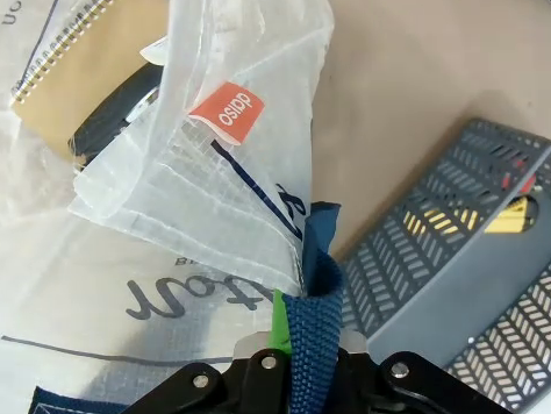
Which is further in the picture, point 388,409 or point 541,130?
point 541,130

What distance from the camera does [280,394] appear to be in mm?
90

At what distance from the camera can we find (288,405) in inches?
3.53

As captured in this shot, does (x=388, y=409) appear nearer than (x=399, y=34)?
Yes

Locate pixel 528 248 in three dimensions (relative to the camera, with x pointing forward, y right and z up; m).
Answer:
(0.387, 0.264, -0.042)

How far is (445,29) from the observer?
0.326 m

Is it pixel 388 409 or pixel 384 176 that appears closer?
pixel 388 409

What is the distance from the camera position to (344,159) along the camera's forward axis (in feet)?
1.196

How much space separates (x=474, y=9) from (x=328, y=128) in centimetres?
17.3

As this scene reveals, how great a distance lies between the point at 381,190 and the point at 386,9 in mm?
158

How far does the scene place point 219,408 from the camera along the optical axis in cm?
9.3

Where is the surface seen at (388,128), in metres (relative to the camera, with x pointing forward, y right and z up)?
(0.355, 0.098, 0.068)

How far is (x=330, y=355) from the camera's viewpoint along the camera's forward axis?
0.101 meters

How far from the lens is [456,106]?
0.346 meters

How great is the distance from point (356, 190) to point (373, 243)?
0.051 m

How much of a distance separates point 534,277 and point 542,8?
0.275 m

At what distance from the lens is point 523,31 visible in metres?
0.320

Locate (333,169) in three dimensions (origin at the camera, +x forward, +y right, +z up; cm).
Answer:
(36.8, 5.0, 3.3)

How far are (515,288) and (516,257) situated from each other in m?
0.039

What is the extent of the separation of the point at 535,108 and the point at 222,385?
382 millimetres

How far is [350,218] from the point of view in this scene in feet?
1.249
